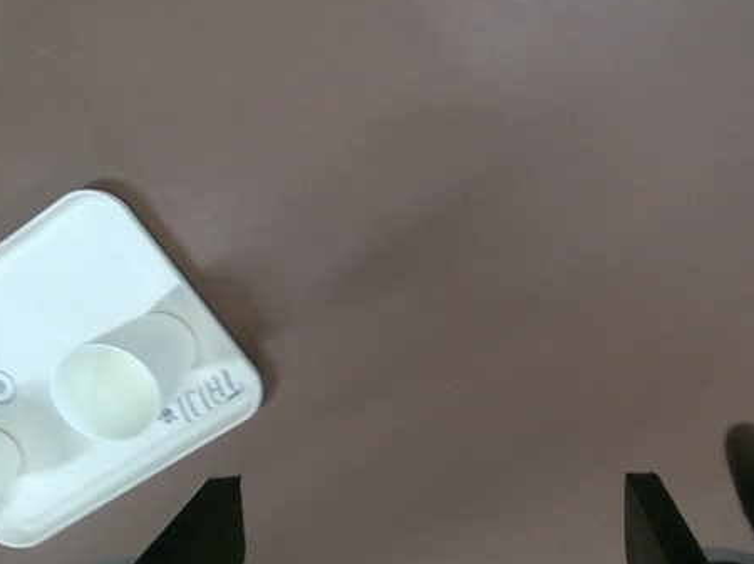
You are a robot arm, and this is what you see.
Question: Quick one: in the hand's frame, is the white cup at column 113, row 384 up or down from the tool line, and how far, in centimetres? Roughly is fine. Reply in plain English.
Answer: Move 7 centimeters down.

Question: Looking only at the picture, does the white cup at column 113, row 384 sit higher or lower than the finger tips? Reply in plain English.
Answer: The white cup at column 113, row 384 is higher in the picture.

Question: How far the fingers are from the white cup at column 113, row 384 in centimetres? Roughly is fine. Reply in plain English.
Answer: approx 38 centimeters

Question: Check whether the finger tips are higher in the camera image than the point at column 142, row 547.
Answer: Yes.

